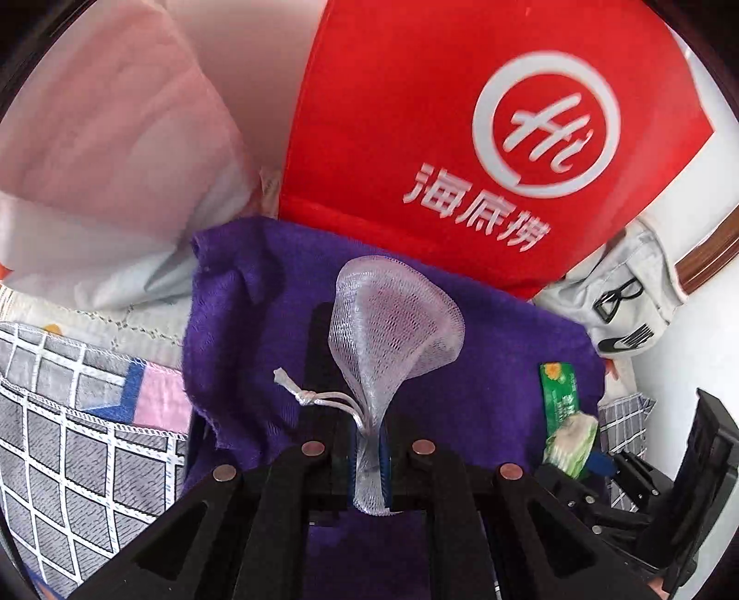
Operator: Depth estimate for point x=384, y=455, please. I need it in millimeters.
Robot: 78 mm.
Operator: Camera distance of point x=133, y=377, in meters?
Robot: 0.12 m.
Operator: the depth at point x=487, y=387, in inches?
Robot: 8 in.
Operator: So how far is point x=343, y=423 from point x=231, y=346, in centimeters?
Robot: 7 cm.
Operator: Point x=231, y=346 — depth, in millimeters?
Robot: 126 mm.
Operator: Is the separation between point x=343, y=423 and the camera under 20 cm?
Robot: Yep.
